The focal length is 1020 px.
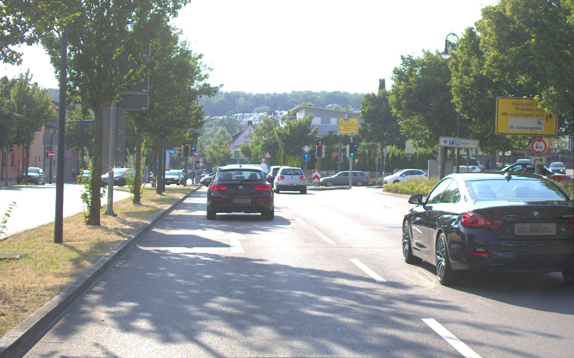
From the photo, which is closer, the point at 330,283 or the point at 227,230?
the point at 330,283

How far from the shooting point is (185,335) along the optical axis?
9.03 metres

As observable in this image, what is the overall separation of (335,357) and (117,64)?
45.2 feet

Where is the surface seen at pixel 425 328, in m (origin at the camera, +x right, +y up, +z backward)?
(1.30, -1.41, -9.47)

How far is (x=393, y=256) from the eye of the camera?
1674 cm

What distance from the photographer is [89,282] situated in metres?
11.5

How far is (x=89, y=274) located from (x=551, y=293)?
220 inches

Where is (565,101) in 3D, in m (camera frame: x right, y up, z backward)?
(8.77, 2.29, -32.07)

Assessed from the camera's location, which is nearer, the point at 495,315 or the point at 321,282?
the point at 495,315

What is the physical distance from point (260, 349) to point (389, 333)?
1.41 metres

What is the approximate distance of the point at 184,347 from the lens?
8.38 m

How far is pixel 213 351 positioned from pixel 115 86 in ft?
44.5

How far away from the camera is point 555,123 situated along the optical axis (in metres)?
38.2

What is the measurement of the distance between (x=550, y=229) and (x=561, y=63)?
18695 mm

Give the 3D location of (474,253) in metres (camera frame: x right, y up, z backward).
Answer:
(2.11, -0.86, -11.41)

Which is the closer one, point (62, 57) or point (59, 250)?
point (59, 250)

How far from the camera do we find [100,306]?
10.6m

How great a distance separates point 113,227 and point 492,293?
1085 cm

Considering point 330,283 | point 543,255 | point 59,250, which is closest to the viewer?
point 543,255

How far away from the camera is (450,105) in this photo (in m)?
49.9

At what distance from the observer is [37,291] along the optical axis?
1049 centimetres

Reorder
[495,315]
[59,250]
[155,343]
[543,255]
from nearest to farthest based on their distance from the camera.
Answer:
1. [155,343]
2. [495,315]
3. [543,255]
4. [59,250]

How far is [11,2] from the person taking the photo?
998 centimetres
